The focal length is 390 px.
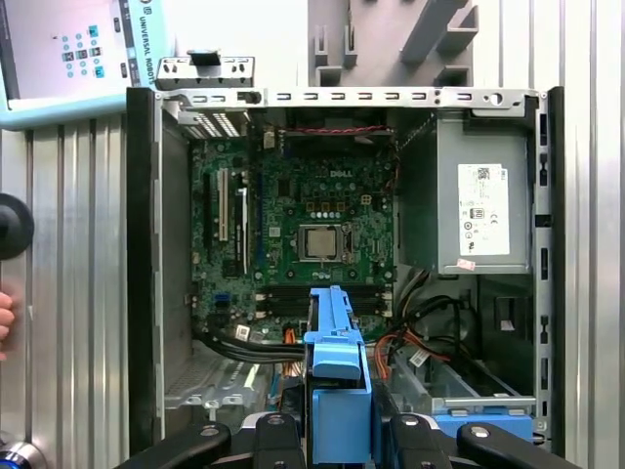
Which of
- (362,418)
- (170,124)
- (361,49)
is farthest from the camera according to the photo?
(361,49)

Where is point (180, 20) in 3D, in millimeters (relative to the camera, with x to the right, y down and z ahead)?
(-168, -278, 485)

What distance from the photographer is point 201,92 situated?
31.3cm

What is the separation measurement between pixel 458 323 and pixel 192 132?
382 mm

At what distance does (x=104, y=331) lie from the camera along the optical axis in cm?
48.4

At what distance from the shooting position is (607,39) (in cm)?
48.9

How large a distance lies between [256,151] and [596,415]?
544mm

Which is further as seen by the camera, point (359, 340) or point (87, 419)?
point (87, 419)

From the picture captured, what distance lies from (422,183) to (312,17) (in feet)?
0.88

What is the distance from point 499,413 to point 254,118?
338 millimetres

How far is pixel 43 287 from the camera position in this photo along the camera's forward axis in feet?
1.59

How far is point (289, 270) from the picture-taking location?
0.47 metres

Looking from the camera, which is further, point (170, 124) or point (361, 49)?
point (361, 49)

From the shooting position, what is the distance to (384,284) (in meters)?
0.47

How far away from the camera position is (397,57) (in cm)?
48.1

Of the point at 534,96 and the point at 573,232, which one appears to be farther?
the point at 573,232

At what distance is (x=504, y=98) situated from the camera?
1.032ft

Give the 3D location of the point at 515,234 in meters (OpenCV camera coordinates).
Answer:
(0.173, -0.004, 0.328)

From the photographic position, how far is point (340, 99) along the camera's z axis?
12.33 inches

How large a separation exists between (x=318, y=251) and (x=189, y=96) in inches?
8.91

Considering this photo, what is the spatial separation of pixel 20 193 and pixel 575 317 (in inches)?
28.53

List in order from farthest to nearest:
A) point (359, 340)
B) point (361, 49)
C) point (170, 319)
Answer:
point (361, 49), point (170, 319), point (359, 340)

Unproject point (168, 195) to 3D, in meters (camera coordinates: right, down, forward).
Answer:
(-0.147, -0.044, 0.393)
